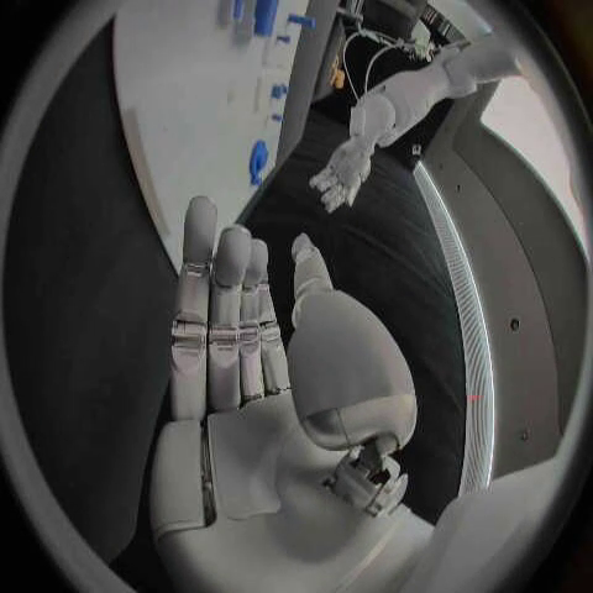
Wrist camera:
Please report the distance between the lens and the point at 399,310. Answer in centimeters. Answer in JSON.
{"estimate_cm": 93.0}
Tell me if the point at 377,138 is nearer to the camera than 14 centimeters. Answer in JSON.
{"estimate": false}
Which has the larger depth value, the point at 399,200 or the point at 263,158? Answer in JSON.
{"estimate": "point at 399,200"}
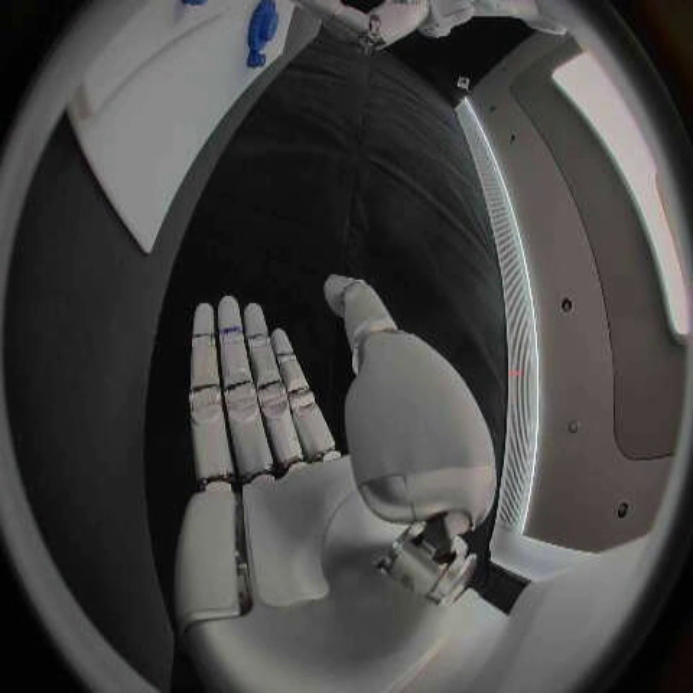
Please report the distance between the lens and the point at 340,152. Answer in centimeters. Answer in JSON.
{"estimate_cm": 76.4}
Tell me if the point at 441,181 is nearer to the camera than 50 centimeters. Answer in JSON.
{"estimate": false}
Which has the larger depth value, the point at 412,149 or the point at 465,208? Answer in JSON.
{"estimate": "point at 465,208"}
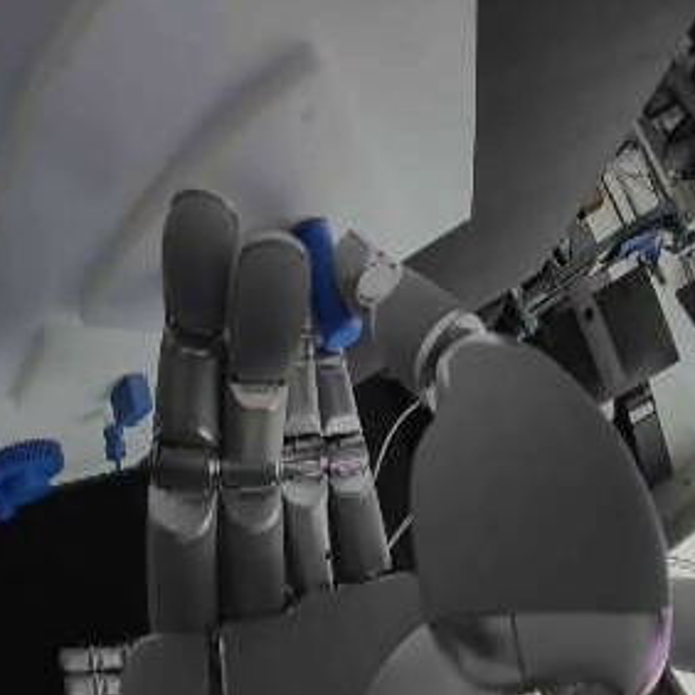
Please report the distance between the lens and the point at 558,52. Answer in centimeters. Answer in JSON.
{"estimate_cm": 10.4}
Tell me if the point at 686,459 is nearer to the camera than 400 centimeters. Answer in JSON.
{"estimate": true}
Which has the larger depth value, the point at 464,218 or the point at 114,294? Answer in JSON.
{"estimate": "point at 464,218"}
